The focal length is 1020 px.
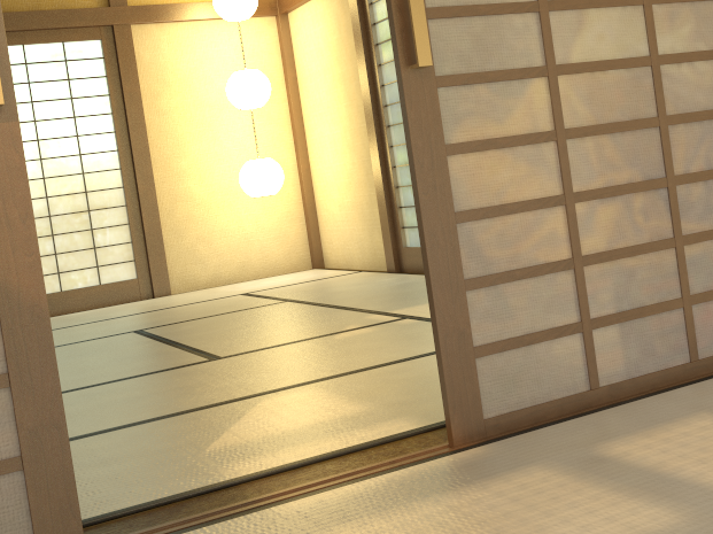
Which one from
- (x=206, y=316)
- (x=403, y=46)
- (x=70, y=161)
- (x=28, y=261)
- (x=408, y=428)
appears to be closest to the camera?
(x=28, y=261)

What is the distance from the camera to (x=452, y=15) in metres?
2.65

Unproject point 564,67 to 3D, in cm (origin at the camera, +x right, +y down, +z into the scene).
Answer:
(58, -56, 280)

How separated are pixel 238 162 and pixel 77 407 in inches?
191

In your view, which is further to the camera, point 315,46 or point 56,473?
point 315,46

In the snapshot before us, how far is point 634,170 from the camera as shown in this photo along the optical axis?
291cm

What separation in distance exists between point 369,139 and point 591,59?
479 cm

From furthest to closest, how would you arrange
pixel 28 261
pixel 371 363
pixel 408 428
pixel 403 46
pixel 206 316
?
pixel 206 316 > pixel 371 363 > pixel 408 428 > pixel 403 46 > pixel 28 261

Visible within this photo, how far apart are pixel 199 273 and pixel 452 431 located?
6107 mm

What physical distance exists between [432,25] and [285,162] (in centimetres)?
628

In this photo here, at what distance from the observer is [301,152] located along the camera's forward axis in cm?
882

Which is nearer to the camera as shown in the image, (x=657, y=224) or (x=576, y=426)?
(x=576, y=426)

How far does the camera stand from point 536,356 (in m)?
2.79

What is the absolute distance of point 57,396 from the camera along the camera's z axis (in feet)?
7.43

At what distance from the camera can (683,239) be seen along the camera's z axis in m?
2.99

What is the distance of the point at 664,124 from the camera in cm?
295

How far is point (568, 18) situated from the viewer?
2812 mm

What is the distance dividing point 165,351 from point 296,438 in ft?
7.56

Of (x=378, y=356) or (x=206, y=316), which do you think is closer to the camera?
(x=378, y=356)

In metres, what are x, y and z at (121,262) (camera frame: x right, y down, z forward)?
(-1.89, -0.04, 8.30)

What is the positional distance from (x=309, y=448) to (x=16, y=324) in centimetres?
97

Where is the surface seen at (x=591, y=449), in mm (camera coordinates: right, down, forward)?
(568, 440, 2458)

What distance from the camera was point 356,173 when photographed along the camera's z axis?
8013 mm
